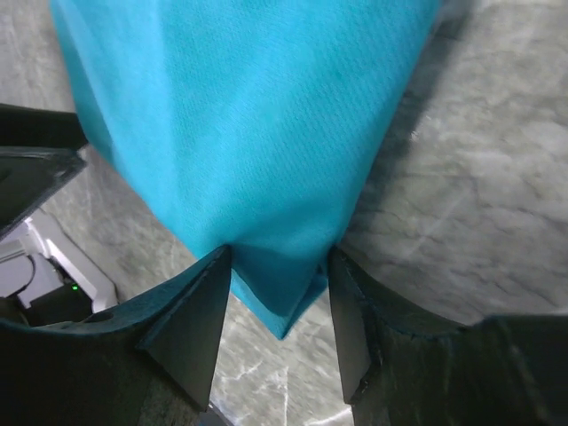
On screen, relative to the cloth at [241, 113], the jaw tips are lower.
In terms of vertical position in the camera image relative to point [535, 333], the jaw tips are further up.
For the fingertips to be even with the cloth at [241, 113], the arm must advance 2.0 cm.
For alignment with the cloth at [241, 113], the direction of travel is left.
